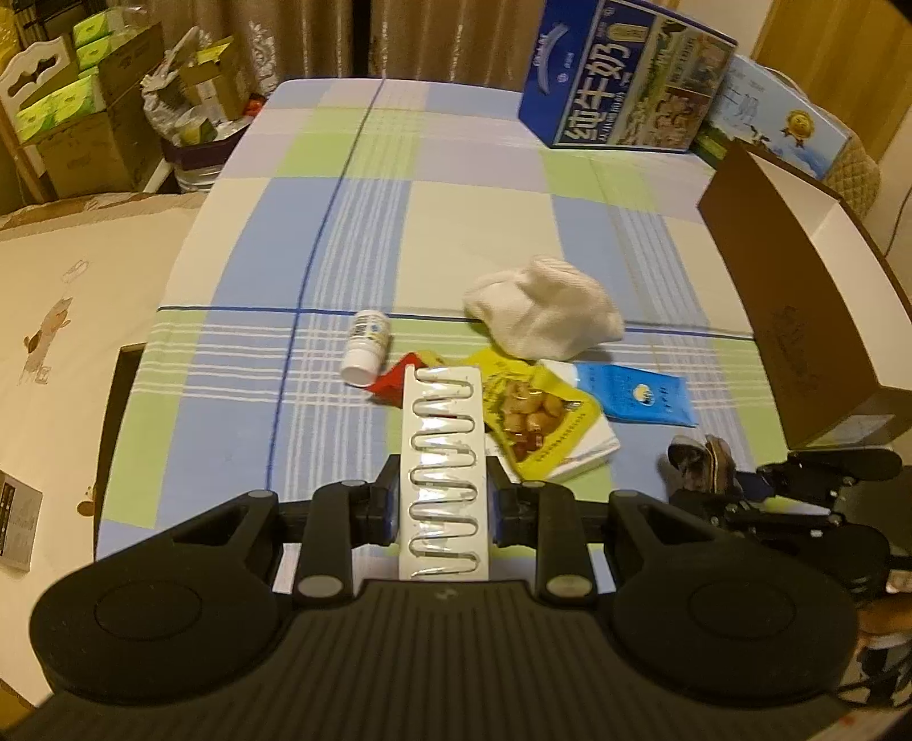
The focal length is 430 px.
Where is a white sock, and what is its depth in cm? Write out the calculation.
Position in the image: (542, 314)
Edges: (488, 332), (604, 290)
Span in the image = sqrt((604 - 488)**2 + (332 - 290)**2) = 123 px
True span ~ 8.5 cm
Distance from the camera = focal length * true span / span in the image = 430 * 8.5 / 123 = 29.7 cm
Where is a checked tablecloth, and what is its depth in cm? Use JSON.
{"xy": [354, 240], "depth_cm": 35.0}
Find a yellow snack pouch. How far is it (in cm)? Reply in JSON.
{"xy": [536, 411], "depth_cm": 24.8}
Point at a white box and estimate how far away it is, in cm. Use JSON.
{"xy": [587, 451], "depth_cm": 24.5}
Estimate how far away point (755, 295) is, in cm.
35.6
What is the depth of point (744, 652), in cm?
3.7
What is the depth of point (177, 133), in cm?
76.1
